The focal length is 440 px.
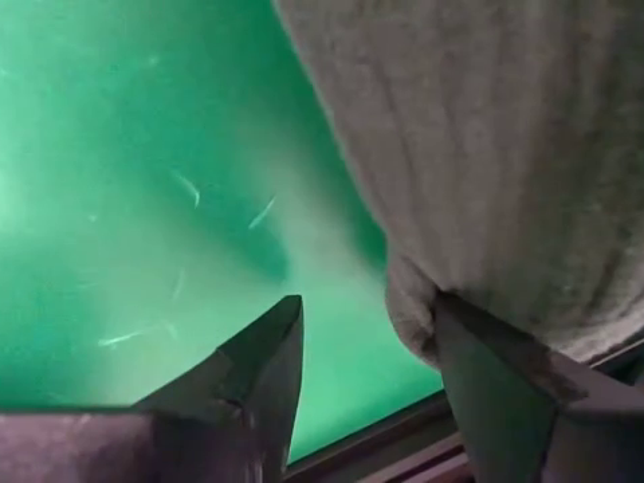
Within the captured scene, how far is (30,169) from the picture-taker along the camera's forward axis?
92mm

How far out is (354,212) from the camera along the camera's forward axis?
111 mm

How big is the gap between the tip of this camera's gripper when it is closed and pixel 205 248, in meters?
0.045

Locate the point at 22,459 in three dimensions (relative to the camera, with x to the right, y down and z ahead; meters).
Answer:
(-0.025, 0.018, 0.036)

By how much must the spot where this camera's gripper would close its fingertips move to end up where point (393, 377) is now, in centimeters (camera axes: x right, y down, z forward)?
(1.1, 2.8, 3.9)

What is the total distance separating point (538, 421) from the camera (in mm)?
64

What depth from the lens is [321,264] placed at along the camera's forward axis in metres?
0.118

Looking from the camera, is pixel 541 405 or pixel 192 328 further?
pixel 192 328

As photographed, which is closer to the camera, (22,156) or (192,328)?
(22,156)

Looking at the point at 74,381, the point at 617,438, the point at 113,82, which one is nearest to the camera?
the point at 617,438

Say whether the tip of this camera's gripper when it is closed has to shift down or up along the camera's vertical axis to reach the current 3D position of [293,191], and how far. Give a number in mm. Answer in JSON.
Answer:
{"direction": "up", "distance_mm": 31}

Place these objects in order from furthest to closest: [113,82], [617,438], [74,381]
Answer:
[74,381] → [113,82] → [617,438]

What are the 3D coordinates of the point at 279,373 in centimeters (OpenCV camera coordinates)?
(-0.7, 2.2, 7.4)

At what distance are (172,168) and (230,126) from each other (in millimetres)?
16

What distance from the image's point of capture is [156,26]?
8.2 cm

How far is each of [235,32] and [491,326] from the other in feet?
0.248

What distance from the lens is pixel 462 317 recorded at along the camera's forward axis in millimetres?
90

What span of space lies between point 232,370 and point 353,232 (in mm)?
58

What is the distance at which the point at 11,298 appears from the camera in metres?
0.104

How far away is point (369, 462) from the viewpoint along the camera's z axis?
149 millimetres

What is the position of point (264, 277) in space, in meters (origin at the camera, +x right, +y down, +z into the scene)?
(-0.015, 0.009, 0.117)

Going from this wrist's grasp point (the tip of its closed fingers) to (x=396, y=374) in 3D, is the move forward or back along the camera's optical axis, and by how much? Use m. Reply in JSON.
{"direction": "forward", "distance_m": 0.039}

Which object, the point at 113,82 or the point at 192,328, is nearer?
the point at 113,82

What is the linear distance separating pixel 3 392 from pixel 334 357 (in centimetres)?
9.0

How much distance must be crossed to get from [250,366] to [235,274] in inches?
1.99

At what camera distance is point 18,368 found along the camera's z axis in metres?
0.114
